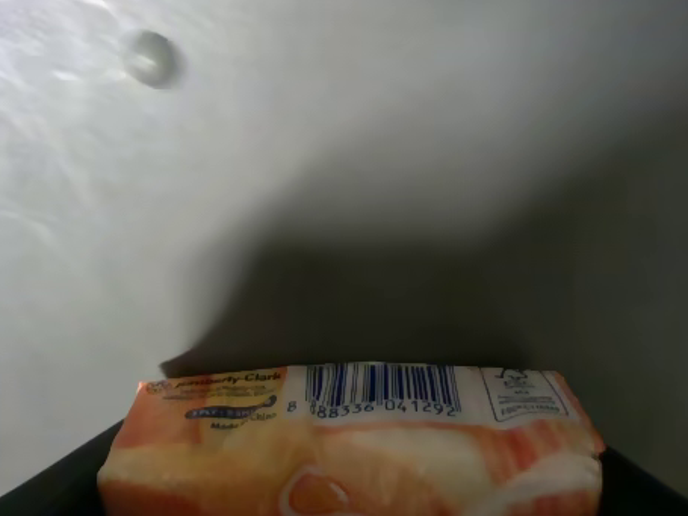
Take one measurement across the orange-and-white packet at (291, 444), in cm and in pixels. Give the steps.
True size ≈ 7.1 cm
Opposite edges: (114, 444), (602, 444)
Size in the image = 602 − 114 = 488 px
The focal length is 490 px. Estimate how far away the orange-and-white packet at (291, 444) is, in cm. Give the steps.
Depth = focal length × true size ÷ size in the image = 490 × 7.1 ÷ 488 = 7.1 cm
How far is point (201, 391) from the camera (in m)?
0.080
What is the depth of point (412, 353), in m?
0.087
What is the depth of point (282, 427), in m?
0.071
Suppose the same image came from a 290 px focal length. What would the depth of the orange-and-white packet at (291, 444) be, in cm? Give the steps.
Depth = focal length × true size ÷ size in the image = 290 × 7.1 ÷ 488 = 4.2 cm
